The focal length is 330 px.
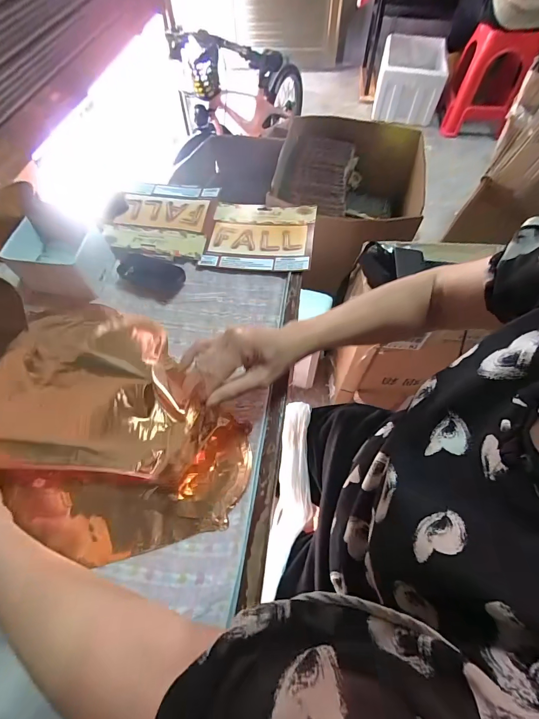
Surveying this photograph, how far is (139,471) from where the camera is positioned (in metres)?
0.380

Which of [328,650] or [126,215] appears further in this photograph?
[126,215]

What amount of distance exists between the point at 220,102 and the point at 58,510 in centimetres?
151.4

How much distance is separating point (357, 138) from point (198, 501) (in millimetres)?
1309

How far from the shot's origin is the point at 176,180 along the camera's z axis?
1.332 m

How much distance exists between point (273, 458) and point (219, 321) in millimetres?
225

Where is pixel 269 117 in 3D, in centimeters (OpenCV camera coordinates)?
(0.1, -126.1, 171.9)

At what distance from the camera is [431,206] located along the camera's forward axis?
1859mm

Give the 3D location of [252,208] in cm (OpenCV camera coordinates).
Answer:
(-3.3, -28.2, 61.7)

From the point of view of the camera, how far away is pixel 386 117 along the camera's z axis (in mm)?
2293

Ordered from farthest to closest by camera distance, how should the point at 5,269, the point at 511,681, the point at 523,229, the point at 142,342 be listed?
the point at 5,269, the point at 142,342, the point at 523,229, the point at 511,681

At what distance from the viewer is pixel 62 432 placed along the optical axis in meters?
0.398

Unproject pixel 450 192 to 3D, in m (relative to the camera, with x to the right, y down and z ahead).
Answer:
(1.045, -0.962, 1.902)

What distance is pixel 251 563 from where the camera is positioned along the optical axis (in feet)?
1.135

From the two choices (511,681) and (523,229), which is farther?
(523,229)

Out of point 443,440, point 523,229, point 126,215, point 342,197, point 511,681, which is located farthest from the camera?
point 342,197

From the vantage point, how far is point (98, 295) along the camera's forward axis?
0.535 meters

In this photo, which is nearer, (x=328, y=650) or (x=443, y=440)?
(x=328, y=650)

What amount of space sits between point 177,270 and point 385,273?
1.736ft

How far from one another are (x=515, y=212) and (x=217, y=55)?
1.180 meters

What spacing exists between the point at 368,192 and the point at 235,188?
58.0cm

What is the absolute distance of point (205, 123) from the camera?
1326 mm

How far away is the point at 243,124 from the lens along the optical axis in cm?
157.5
